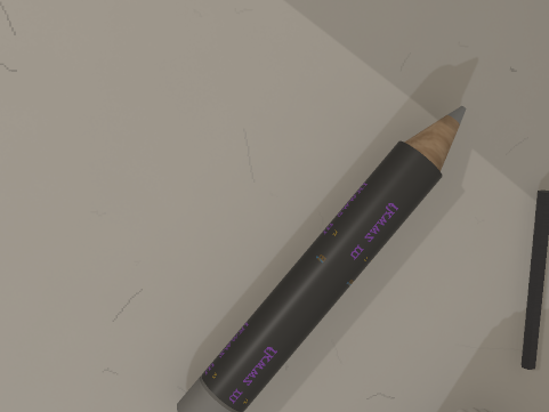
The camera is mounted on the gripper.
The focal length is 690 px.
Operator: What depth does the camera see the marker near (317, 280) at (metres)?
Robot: 0.198
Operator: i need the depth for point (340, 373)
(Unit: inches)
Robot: 8.9
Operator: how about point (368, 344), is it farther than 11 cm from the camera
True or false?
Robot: true
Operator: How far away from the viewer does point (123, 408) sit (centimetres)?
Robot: 21.0
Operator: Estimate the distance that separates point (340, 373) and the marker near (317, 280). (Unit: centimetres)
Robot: 4.4
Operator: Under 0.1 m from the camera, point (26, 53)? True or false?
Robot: false
